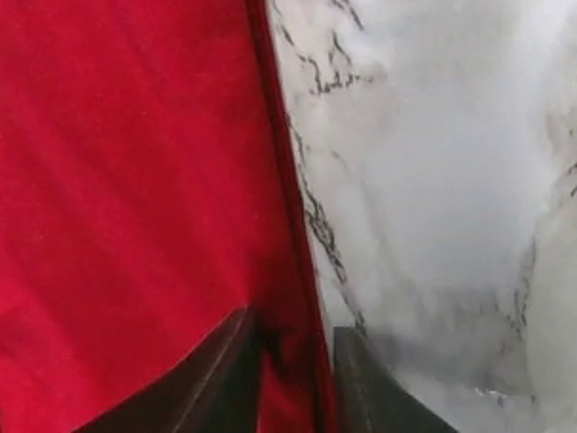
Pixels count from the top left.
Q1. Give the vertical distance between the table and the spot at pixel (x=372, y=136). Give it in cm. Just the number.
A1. 0.0

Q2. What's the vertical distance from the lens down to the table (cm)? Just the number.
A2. 13.0

